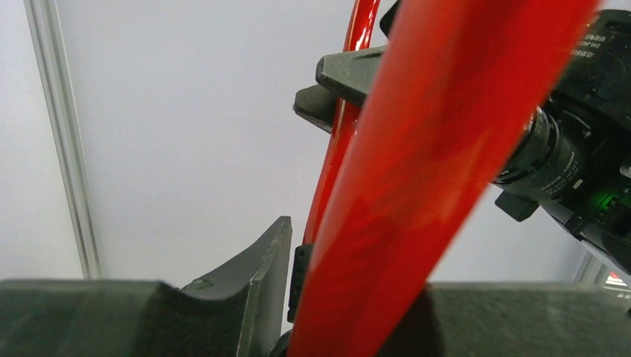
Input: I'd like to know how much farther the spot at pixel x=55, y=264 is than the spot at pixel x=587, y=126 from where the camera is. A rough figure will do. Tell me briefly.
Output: About 17 in further away.
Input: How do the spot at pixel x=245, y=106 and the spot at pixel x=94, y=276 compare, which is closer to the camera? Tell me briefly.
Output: The spot at pixel x=245, y=106, by the look of it.
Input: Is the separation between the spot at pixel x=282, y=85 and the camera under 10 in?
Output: No
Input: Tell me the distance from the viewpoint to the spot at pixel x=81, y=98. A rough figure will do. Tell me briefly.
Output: Estimated at 24 in.
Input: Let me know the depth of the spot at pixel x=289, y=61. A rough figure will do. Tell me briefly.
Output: The depth is 21 in.
